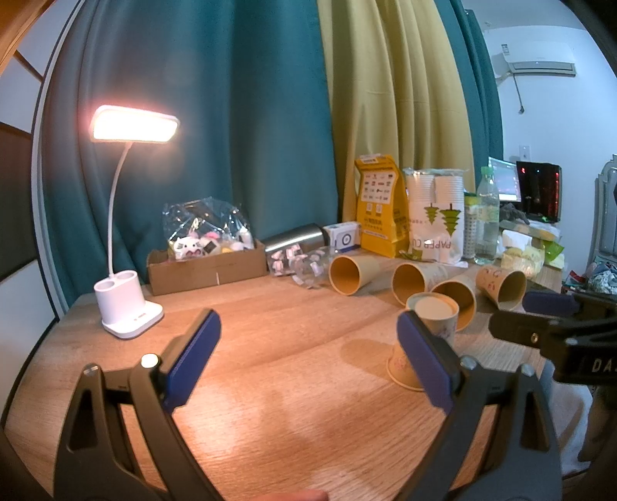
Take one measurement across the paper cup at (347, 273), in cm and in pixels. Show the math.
True size: about 9.0 cm
Opposite edges: (332, 285), (370, 256)
Apparent size = sqrt((370 - 332)^2 + (285 - 256)^2) = 48 px
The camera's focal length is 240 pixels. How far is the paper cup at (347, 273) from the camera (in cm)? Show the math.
Depth = focal length * true size / apparent size = 240 * 9.0 / 48 = 45.0 cm
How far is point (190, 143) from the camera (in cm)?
45.5
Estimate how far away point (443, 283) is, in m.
0.272
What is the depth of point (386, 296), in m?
0.391
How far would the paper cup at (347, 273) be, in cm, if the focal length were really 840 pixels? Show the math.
Depth = focal length * true size / apparent size = 840 * 9.0 / 48 = 157.5 cm
